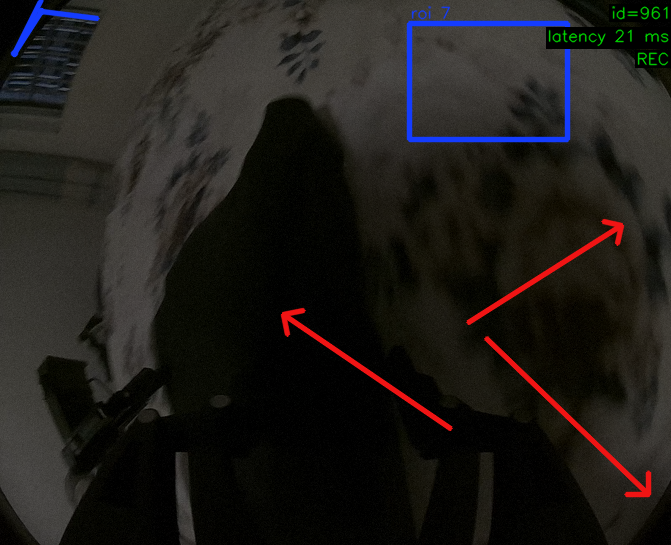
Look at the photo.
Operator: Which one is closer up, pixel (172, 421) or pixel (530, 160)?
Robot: pixel (172, 421)
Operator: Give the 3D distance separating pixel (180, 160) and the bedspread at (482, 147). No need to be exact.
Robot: 0.36 metres
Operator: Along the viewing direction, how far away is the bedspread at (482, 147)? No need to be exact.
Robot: 0.11 metres
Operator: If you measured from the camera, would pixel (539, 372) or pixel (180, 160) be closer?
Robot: pixel (539, 372)
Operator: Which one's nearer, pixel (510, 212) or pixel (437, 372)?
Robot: pixel (510, 212)
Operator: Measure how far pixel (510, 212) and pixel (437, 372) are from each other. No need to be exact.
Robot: 0.09 metres
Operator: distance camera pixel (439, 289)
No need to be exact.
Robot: 0.13 metres
